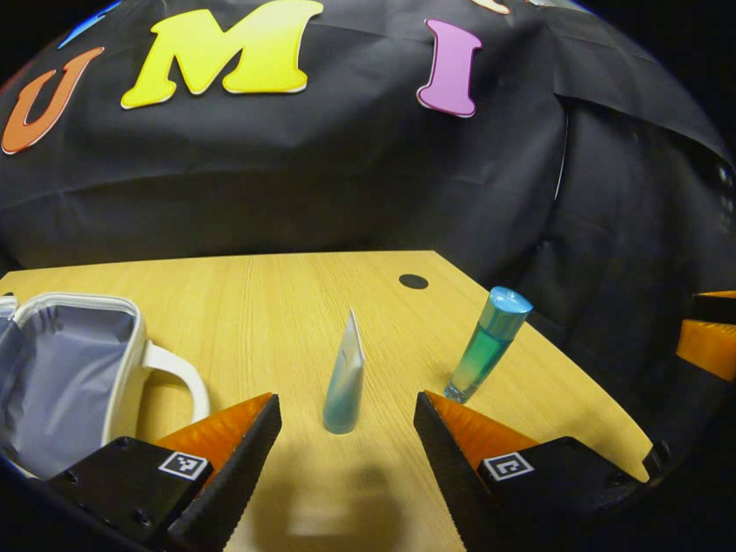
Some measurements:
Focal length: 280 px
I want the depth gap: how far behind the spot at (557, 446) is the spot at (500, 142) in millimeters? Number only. 476
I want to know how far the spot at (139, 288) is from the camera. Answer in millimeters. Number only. 327
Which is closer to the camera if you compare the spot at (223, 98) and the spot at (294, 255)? spot at (223, 98)
